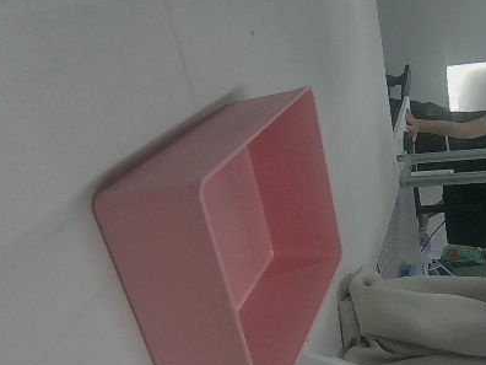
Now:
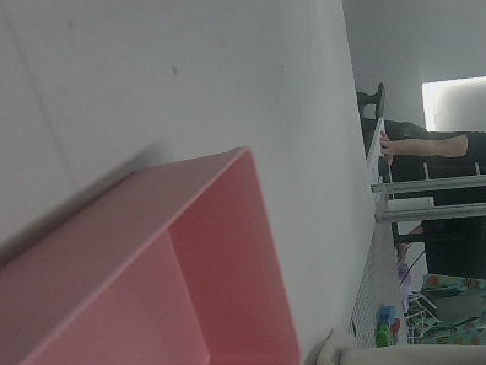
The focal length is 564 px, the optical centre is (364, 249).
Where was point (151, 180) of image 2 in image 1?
[245, 106]
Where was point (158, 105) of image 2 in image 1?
[243, 58]
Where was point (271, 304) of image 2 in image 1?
[322, 209]
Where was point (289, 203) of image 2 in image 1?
[328, 152]
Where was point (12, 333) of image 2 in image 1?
[195, 168]
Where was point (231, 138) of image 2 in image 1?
[288, 90]
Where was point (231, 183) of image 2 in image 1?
[297, 114]
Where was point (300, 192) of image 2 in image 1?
[337, 145]
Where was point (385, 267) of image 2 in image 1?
[407, 229]
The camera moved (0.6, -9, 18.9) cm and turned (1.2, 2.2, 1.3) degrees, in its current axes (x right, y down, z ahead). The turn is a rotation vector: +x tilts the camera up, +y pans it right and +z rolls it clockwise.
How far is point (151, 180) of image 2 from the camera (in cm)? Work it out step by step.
Match in image 1: (245, 106)
Lens distortion: small
Without the rotation = (245, 106) rotated by (-1.2, -2.2, -1.3) degrees = (220, 120)
Parallax in x = 220 - 151 = 69 px
Pixels from centre = 220 - 364 = -144 px
Depth = (focal length * move right - pixels from centre * move ahead) / parallax = (564 * 0.6 - (-144) * 18.9) / 69 = (338.4 - (-2721.6)) / 69 = 3060 / 69 = 44.3 cm
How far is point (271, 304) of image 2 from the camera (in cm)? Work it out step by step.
Match in image 1: (322, 209)
Lens distortion: small
Without the rotation = (322, 209) rotated by (-1.2, -2.2, -1.3) degrees = (299, 222)
Parallax in y = 222 - 304 = -82 px
Pixels from centre = 222 - 249 = -27 px
Depth = (focal length * move down - pixels from centre * move ahead) / parallax = (564 * (-9) - (-27) * 18.9) / (-82) = (-5076 - (-510.3)) / (-82) = -4565.7 / (-82) = 55.7 cm
